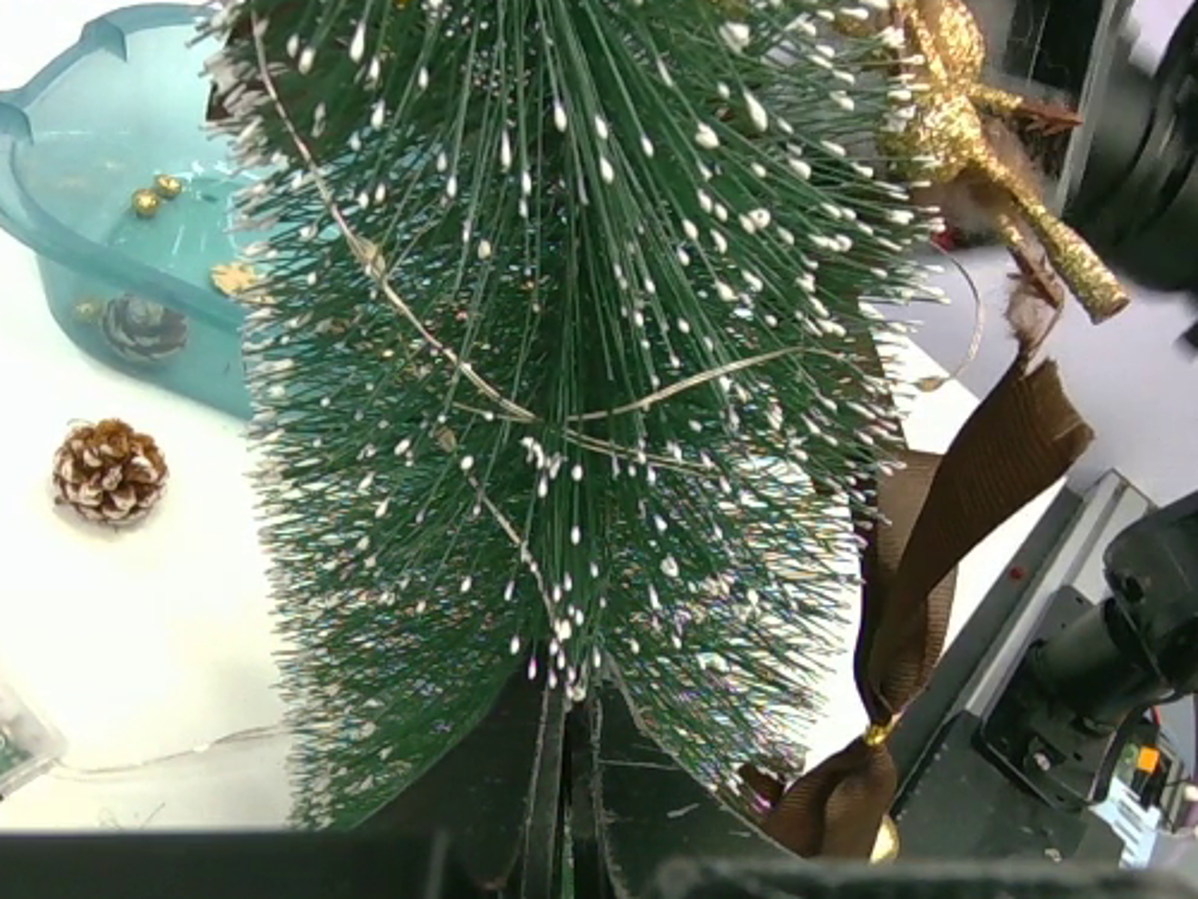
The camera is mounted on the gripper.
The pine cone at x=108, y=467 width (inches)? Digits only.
1.6
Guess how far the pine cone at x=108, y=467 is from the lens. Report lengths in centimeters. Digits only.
37.8
